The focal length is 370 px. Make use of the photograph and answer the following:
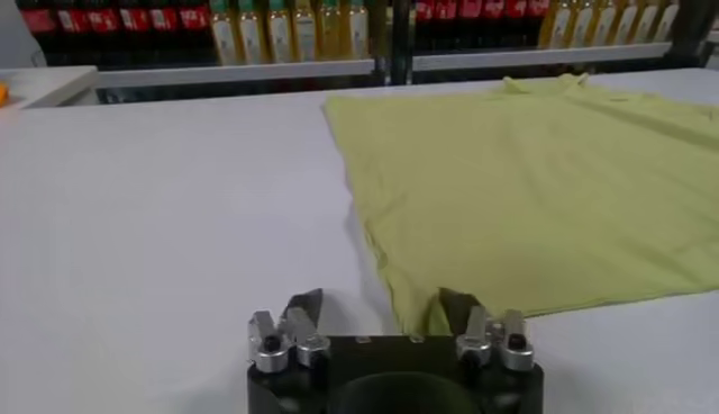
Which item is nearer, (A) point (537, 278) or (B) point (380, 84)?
(A) point (537, 278)

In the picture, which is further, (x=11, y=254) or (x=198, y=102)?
(x=198, y=102)

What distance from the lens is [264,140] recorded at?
0.440m

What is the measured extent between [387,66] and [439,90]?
0.458 metres

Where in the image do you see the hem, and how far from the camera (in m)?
[417, 324], 0.241 m

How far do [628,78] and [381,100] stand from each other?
0.476 meters

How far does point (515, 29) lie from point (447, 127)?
87.5 cm

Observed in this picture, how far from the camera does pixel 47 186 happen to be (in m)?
0.354

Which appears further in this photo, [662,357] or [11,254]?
[11,254]

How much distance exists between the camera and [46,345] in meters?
0.210

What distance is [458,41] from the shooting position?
1.102 meters

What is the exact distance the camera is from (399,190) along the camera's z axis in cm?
34.0

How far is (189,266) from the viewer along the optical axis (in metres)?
0.264

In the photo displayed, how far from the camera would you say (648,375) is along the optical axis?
7.68 inches

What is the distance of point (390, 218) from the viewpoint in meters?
0.305

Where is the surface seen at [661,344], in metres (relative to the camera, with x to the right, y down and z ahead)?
(0.173, 0.076, 0.211)

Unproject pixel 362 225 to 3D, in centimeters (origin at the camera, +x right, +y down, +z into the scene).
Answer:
(0.2, 1.0, 30.0)

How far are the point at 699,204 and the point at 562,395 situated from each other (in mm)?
261
